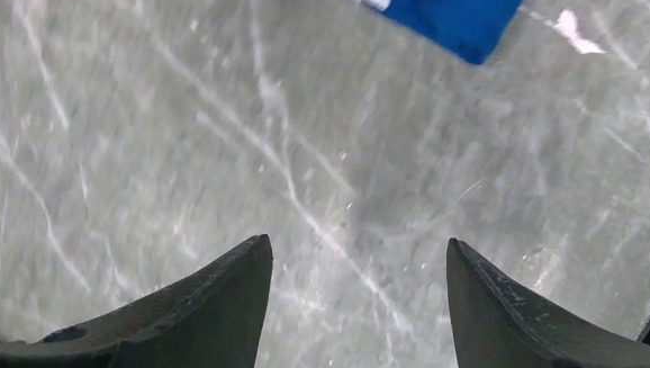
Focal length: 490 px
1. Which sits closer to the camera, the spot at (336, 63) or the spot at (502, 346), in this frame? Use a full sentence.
In the comparison between the spot at (336, 63) and the spot at (502, 346), the closer to the camera is the spot at (502, 346).
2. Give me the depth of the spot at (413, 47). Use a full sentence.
The estimated depth of the spot at (413, 47) from the camera is 28.1 centimetres.
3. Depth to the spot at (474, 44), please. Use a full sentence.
Measured from the camera, the spot at (474, 44) is 25.5 centimetres away.
